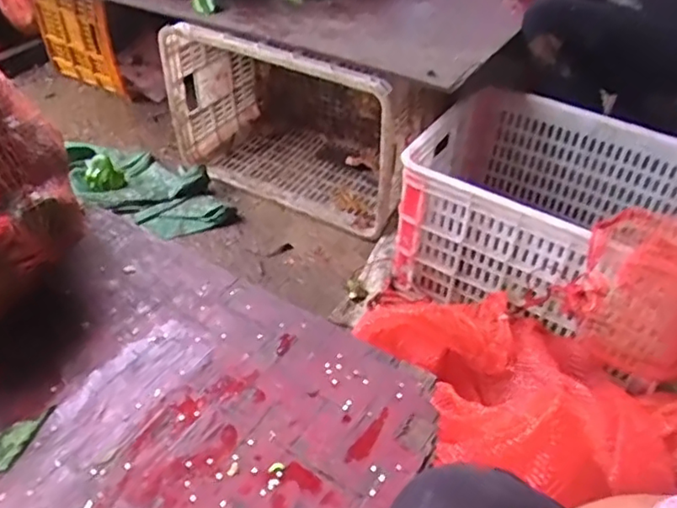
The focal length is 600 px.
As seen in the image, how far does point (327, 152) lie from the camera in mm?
1421

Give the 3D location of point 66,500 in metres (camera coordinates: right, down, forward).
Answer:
(-0.219, 0.198, 0.483)

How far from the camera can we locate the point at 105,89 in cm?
161.8

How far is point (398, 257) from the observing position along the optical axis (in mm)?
1112

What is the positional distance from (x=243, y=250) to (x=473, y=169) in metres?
0.53

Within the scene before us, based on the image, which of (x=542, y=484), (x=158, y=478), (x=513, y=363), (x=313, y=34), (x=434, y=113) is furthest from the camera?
(x=434, y=113)

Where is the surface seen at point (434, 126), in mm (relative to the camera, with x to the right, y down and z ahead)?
(168, -223, 1050)

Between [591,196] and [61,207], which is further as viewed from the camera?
[591,196]

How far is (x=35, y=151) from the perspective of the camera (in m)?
0.62

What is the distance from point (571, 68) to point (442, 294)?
0.51 m

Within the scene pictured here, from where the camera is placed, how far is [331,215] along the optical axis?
1.28 m

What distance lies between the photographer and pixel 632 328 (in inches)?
34.57

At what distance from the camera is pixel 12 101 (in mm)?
655

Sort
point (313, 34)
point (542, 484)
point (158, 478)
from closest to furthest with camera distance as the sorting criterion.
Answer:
point (158, 478) < point (542, 484) < point (313, 34)

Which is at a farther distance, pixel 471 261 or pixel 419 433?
pixel 471 261

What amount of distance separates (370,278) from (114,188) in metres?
0.59

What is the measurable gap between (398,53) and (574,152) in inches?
15.52

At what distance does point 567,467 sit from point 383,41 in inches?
31.74

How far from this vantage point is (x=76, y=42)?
5.103ft

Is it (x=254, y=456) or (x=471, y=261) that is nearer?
(x=254, y=456)

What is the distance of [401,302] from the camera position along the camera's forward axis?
997mm

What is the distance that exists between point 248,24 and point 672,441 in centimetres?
97.3

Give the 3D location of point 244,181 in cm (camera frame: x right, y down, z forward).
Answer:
(-21.1, -16.4, 135.0)
